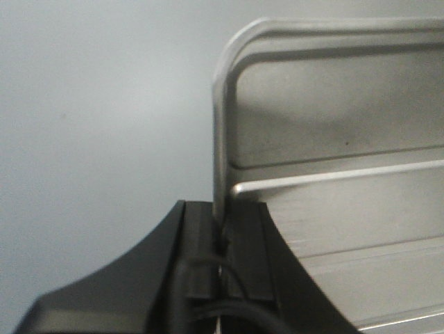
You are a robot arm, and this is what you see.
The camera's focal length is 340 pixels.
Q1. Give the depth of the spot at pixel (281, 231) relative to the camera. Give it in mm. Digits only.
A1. 154

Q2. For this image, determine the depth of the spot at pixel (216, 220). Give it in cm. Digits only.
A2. 11.1

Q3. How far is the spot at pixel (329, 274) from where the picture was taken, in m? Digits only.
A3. 0.173

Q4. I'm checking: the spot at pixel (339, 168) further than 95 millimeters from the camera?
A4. yes

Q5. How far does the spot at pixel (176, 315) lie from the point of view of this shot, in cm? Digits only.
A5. 7.2

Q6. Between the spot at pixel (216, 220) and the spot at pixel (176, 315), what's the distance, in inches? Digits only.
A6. 1.6

